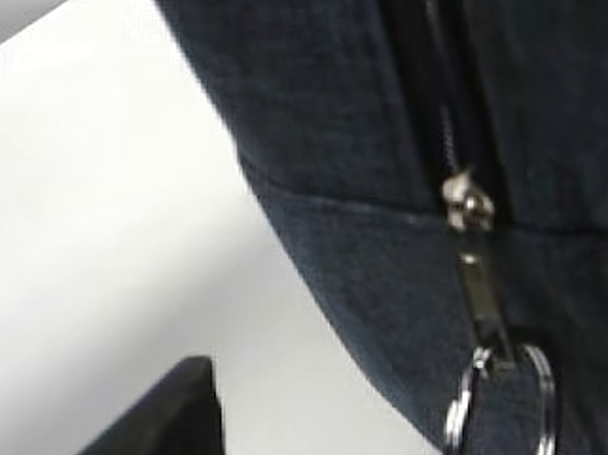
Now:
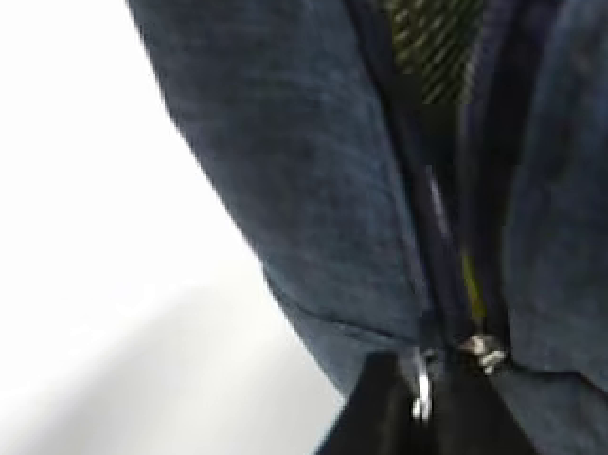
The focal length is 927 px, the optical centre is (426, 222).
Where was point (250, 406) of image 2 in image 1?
[254, 387]
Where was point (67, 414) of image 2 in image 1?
[63, 393]
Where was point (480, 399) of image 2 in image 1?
on the gripper
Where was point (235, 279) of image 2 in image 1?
[256, 260]
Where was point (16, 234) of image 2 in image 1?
[45, 220]
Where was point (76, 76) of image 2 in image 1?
[129, 78]
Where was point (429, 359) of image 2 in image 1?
on the gripper
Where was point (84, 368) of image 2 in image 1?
[88, 348]
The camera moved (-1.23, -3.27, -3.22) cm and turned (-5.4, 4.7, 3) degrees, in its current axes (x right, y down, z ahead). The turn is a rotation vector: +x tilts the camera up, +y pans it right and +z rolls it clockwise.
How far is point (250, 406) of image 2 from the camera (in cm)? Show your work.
In image 1: (254, 387)
Lens distortion: small
Without the rotation = (254, 387) rotated by (5.4, -4.7, -3) degrees = (183, 311)
Disparity in y = 311 - 406 = -95 px
Pixels from centre = 311 - 222 = 89 px
Depth = (focal length · move down - pixels from centre · move ahead) / disparity = (927 · (-3.27) - 89 · (-3.22)) / (-95) = (-3031.29 - (-286.58)) / (-95) = -2744.71 / (-95) = 28.9 cm
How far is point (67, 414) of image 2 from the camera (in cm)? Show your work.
In image 1: (63, 393)
Lens distortion: small
Without the rotation = (63, 393) rotated by (5.4, -4.7, -3) degrees = (-14, 330)
Disparity in y = 330 - 414 = -84 px
Pixels from centre = 330 - 222 = 108 px
Depth = (focal length · move down - pixels from centre · move ahead) / disparity = (927 · (-3.27) - 108 · (-3.22)) / (-84) = (-3031.29 - (-347.76)) / (-84) = -2683.53 / (-84) = 31.9 cm
